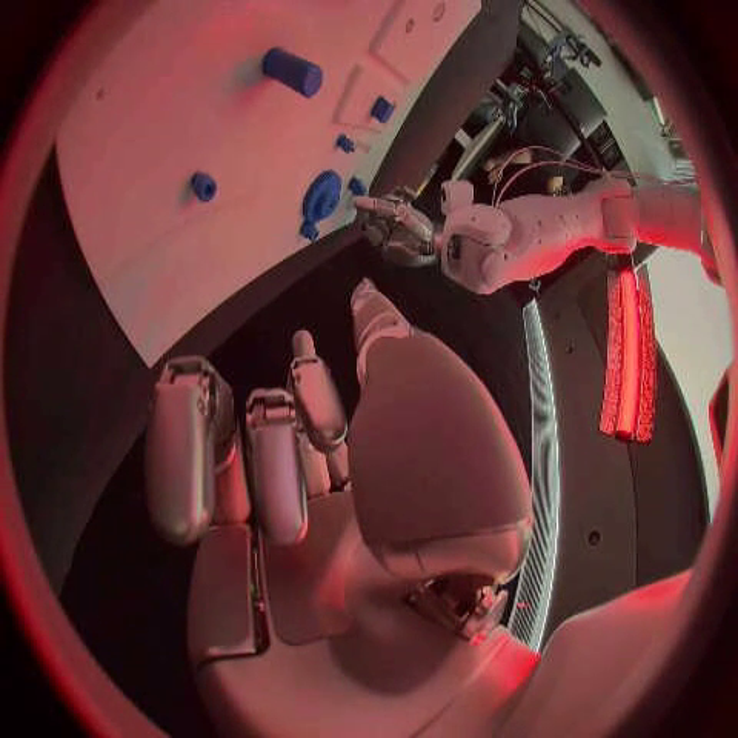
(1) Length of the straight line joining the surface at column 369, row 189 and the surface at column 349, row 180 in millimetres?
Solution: I'd say 100 mm.
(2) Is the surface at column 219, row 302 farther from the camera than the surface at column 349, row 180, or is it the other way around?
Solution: The surface at column 349, row 180, I'd say.
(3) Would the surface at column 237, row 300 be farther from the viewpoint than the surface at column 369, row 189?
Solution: no
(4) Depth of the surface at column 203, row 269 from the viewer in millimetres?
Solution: That's 148 mm.
